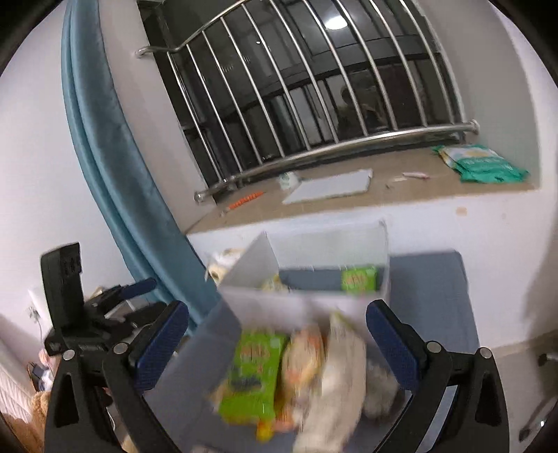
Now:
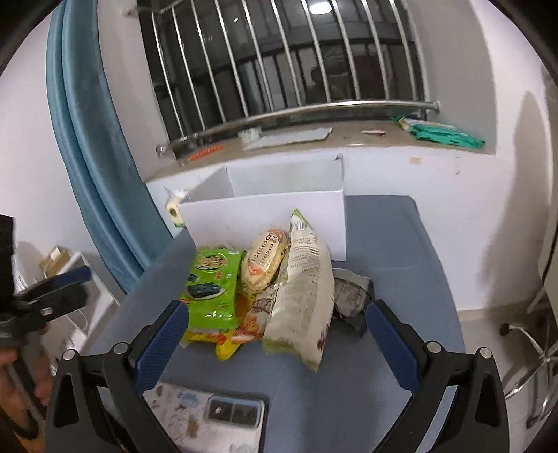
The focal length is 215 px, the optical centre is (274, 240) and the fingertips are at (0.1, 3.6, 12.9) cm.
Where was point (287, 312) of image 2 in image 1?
[317, 427]
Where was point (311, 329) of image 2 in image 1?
[338, 439]
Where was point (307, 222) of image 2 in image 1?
[346, 323]
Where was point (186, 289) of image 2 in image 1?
[229, 383]
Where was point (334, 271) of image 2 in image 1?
[367, 377]
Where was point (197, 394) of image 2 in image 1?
out of view
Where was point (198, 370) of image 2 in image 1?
[238, 444]
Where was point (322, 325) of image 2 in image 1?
[348, 431]
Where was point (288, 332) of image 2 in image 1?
[317, 443]
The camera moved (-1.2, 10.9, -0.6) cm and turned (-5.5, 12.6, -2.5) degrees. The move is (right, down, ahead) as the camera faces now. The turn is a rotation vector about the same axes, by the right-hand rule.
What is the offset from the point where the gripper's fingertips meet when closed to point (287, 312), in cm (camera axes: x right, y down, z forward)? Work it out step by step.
In image 1: (317, 427)
Lens distortion: too large to triangulate
Depth by eye ≈ 17.1 cm
Right of the camera ≈ 1.0 cm
Down from the camera ≈ 6.0 cm
From the fingertips = (right, down, depth) − fingertips = (1.0, 6.0, 17.1) − (0.1, 3.6, 12.9) = (0.9, 2.4, 4.2) cm
Between the fingers? no
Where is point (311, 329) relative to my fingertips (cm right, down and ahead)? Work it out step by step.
In image 1: (338, 439)
Lens distortion: too large to triangulate
Depth by eye ≈ 16.4 cm
Right of the camera ≈ 3.0 cm
Down from the camera ≈ 7.3 cm
From the fingertips = (right, down, depth) − fingertips = (3.0, 7.3, 16.4) − (0.1, 3.6, 12.9) = (2.9, 3.7, 3.5) cm
Between the fingers? no
